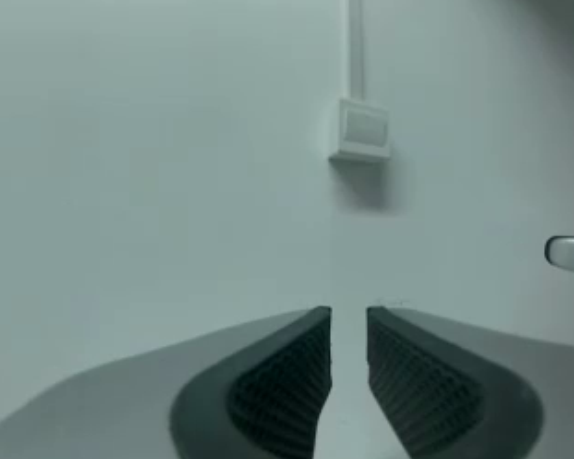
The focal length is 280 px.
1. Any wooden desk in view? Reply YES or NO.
NO
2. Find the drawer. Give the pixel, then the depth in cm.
I can't see the drawer here.
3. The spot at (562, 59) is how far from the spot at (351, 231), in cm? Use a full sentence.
The spot at (351, 231) and the spot at (562, 59) sit about 118.5 cm from each other.
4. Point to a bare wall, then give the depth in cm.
(115, 109), 32.7 cm
